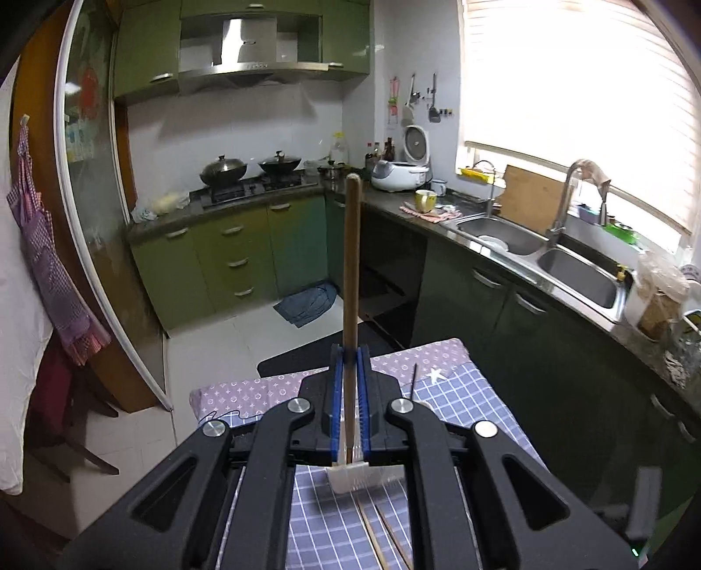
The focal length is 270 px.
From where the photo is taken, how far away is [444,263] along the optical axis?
1017 mm

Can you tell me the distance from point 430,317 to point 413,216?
45.9 cm

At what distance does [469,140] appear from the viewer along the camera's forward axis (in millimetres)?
1287

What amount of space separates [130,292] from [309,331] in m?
1.13

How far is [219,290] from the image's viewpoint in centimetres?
162.2

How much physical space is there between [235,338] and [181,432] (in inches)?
28.96

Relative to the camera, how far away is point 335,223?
5.561 ft

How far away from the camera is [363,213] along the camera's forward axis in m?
1.39

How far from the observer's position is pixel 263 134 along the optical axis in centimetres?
175.0

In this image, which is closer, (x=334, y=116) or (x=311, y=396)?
(x=311, y=396)

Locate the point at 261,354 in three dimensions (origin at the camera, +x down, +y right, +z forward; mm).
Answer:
(403, -520, 1523)

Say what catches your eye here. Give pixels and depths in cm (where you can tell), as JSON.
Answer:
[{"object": "wooden chopstick", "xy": [351, 262]}, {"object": "sink", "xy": [578, 276], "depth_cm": 73.3}]

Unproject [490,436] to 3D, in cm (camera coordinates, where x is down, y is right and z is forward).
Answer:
(4.2, 4.0, 5.9)

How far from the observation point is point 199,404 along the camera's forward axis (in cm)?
46.0

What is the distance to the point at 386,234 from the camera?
1.29 metres

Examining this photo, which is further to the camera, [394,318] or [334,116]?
[334,116]

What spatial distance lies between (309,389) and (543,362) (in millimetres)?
933

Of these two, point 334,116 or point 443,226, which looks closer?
point 443,226
